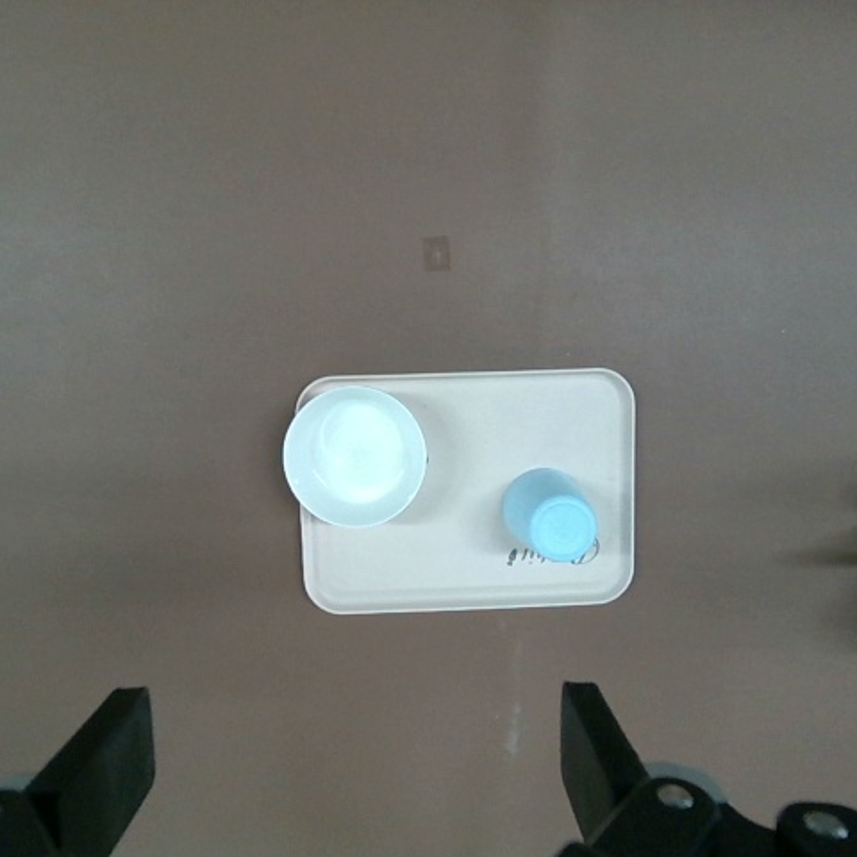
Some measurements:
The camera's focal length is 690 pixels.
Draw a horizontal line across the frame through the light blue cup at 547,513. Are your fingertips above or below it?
below

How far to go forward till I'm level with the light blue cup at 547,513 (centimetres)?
39.1 cm

